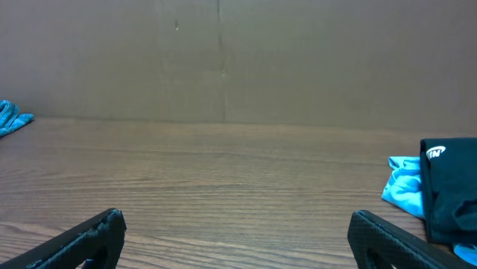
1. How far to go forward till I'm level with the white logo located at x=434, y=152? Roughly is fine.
24cm
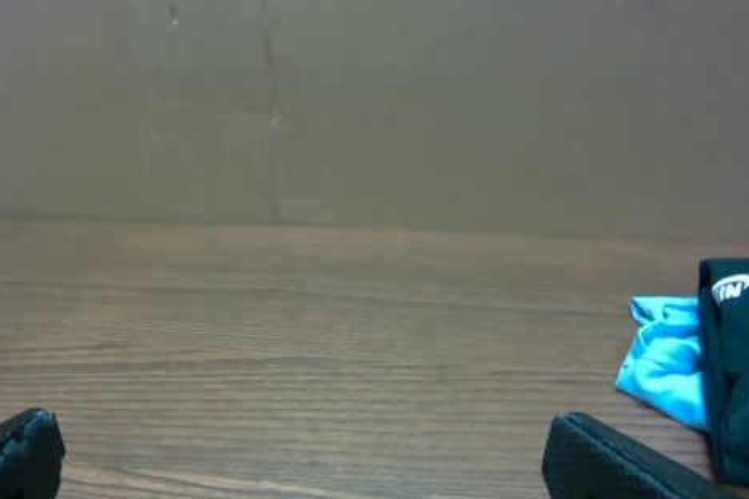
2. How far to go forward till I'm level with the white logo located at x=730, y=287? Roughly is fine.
24cm
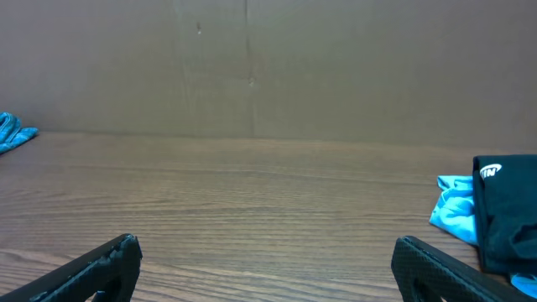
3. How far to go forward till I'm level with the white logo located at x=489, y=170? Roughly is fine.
24cm
